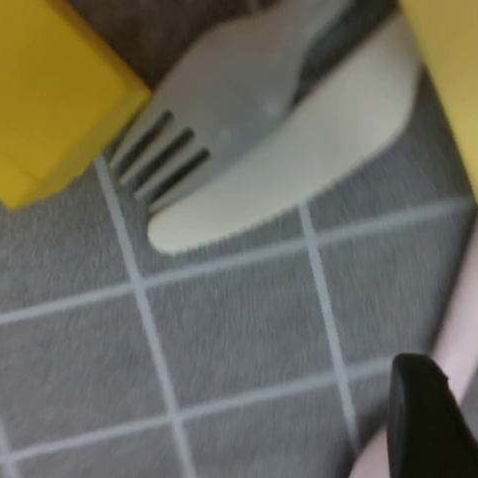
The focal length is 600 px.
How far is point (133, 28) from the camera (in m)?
0.157
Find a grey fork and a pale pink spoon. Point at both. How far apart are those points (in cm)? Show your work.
Grey fork: at (227, 94), depth ≈ 15.0 cm
Pale pink spoon: at (475, 306), depth ≈ 17.4 cm
Difference in the image plane ≈ 8.9 cm
Depth difference = 17.4 - 15.0 = 2.4 cm
Total distance = sqrt(difference in the image plane^2 + depth difference^2) = sqrt(8.9^2 + 2.4^2) = 9.2 cm
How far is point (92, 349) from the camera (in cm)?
17.1
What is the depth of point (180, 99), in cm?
15.1
